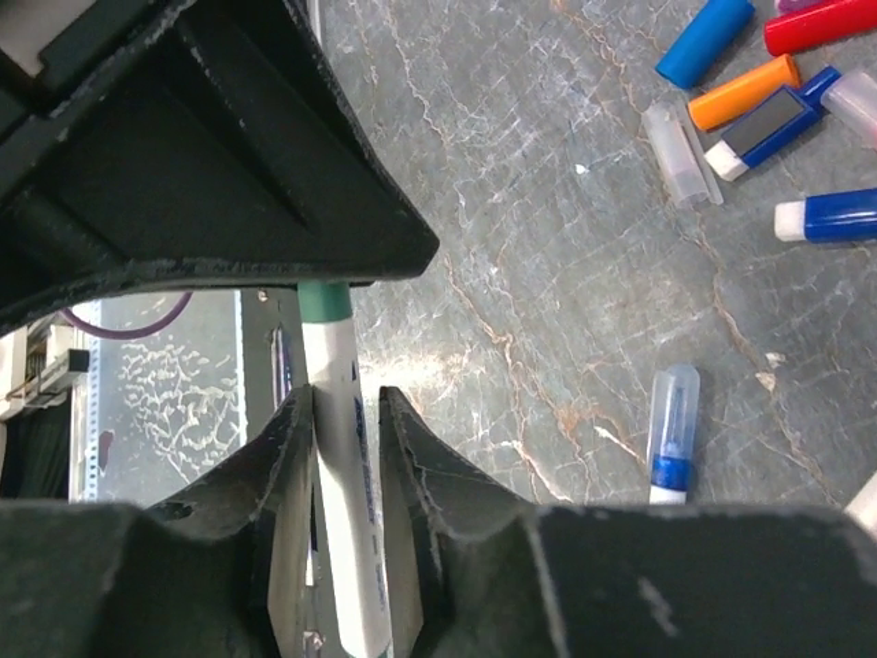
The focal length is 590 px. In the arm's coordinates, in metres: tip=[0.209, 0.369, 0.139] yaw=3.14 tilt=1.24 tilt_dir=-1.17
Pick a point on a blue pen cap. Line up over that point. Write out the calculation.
Blue pen cap: at (677, 380)
Going straight down, the gripper lands at: (597, 409)
Offset right in the image ≈ 0.034 m
Offset up in the image ≈ 0.009 m
Image right, in the arm's axes = (cos(yaw), sin(yaw)) = (cos(3.14), sin(3.14)) = (-1.000, 0.002)
Image up, in the arm's axes = (-sin(yaw), cos(yaw)) = (-0.002, -1.000)
Move = offset right * image right + offset up * image up = 0.034 * (-1.000, 0.002) + 0.009 * (-0.002, -1.000) = (-0.034, -0.009) m
Target = tip + move = (0.209, 0.369) + (-0.034, -0.009) = (0.175, 0.360) m
Distance to move = sqrt((-0.034)^2 + (-0.009)^2) = 0.035 m
Lined up to begin with (within 0.02 m)? 0.035 >= 0.02, so no
